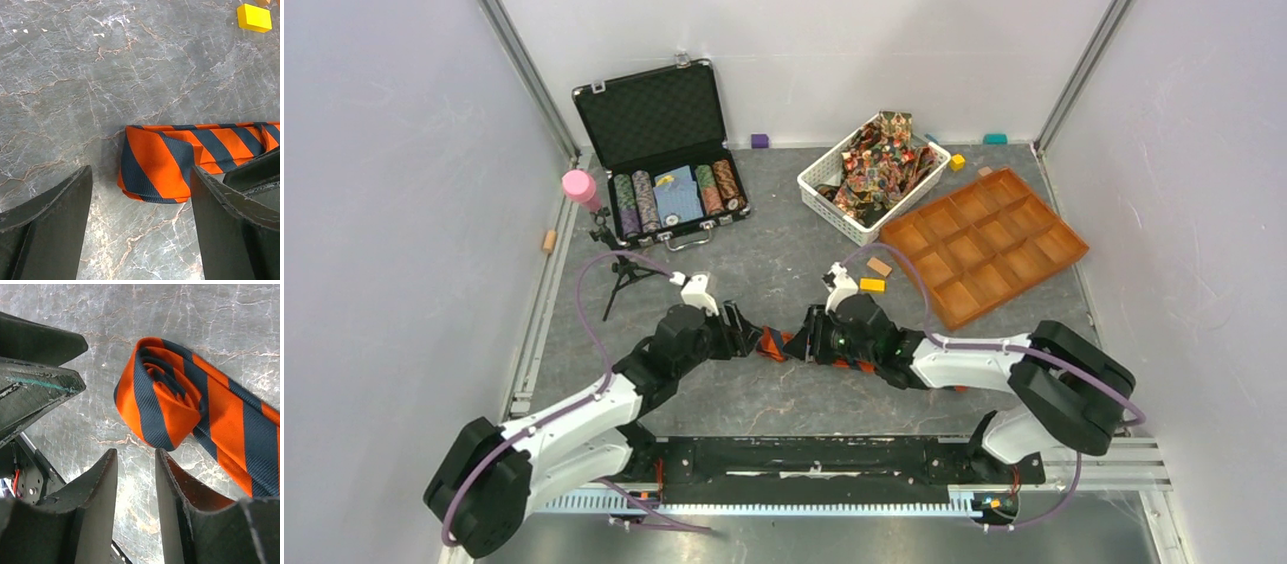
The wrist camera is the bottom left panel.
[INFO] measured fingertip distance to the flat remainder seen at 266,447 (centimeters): 7.7
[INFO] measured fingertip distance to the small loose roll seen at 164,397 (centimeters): 3.8
